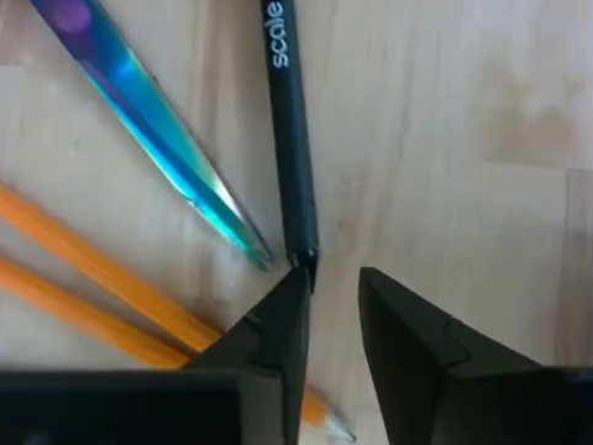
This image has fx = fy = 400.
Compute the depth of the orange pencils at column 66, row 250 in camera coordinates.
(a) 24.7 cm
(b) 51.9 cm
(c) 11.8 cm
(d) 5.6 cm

c

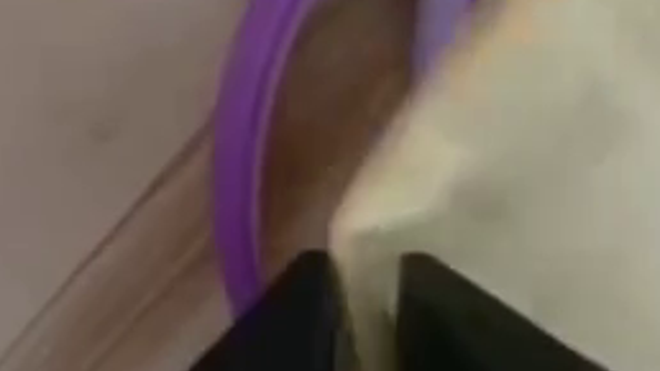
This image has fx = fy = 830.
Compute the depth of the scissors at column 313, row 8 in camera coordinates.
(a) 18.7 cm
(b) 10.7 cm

b

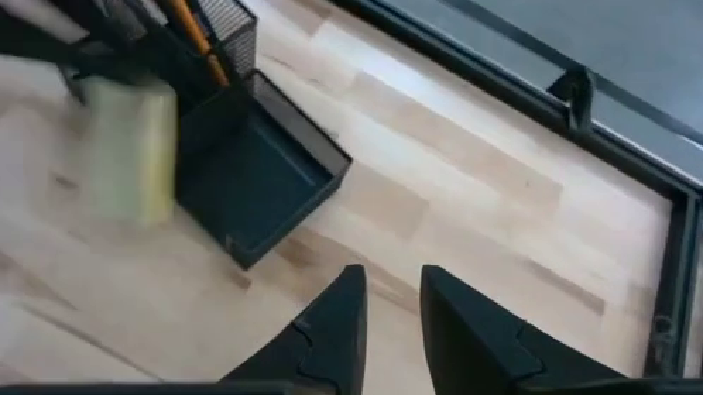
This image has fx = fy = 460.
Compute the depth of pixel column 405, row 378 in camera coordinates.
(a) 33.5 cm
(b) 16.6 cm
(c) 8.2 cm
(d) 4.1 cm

a

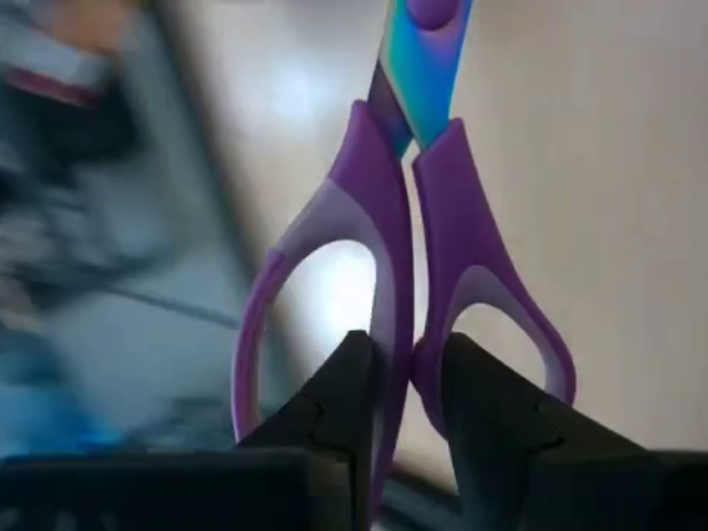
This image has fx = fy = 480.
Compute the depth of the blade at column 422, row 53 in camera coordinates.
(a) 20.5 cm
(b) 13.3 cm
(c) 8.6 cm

c

